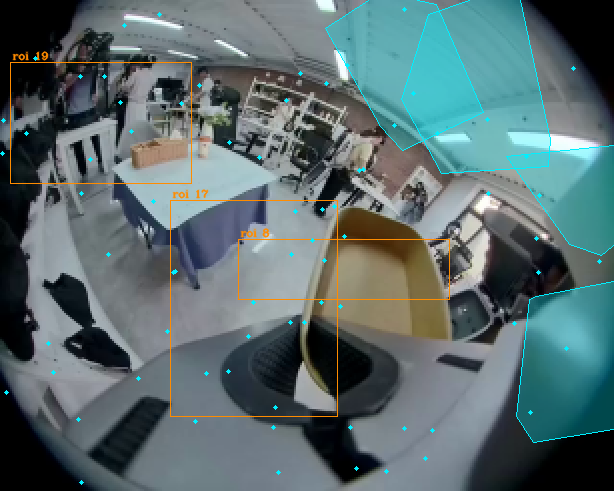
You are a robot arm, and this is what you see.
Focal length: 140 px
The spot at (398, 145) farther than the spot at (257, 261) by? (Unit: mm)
2055

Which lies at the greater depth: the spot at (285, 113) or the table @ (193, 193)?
spot at (285, 113)

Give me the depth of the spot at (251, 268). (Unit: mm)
1128

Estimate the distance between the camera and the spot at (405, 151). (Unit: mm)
3270

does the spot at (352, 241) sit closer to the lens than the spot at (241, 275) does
Yes.

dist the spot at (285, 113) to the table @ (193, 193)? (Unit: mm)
2842

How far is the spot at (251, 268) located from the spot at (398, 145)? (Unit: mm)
4854

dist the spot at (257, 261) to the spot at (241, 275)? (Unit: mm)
199

